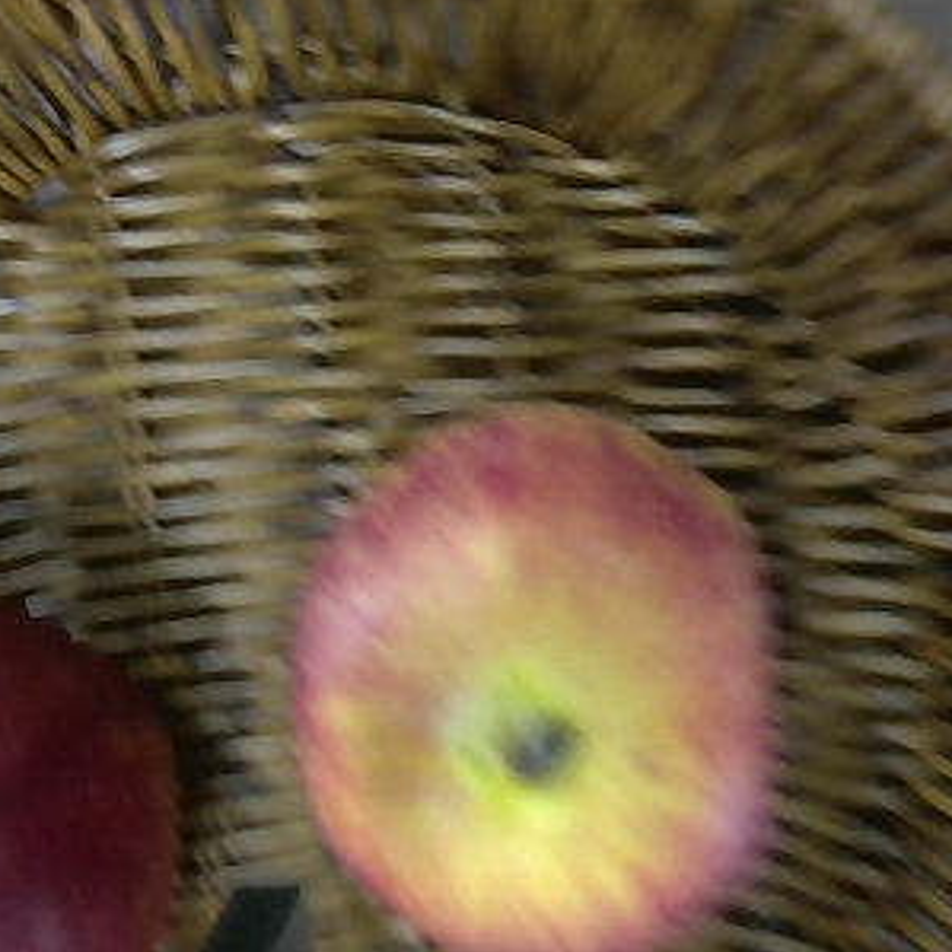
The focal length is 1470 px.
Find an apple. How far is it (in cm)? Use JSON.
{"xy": [533, 660], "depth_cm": 16.5}
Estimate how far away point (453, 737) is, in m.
0.165
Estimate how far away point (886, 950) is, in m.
0.218
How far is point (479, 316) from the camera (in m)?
0.214
